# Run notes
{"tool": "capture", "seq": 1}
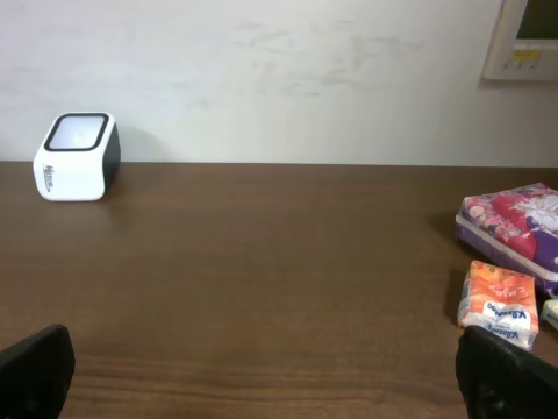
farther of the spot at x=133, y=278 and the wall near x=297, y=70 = the wall near x=297, y=70
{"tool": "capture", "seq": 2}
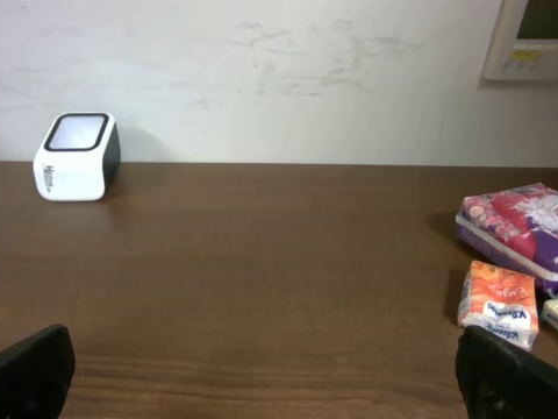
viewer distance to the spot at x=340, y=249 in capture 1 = 17.1 in
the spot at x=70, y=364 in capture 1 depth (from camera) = 3.6 in
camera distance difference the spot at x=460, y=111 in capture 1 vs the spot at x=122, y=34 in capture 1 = 3.3 in
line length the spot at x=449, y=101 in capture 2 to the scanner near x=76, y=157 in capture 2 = 22.1 in
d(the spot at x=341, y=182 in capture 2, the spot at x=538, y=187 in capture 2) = 9.8 in
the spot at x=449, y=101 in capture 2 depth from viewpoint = 24.0 in
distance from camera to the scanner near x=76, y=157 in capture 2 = 18.9 in
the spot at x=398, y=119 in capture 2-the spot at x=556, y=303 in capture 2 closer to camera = the spot at x=556, y=303 in capture 2
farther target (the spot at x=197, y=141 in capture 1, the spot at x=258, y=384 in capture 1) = the spot at x=197, y=141 in capture 1
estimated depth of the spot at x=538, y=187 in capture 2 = 18.2 in
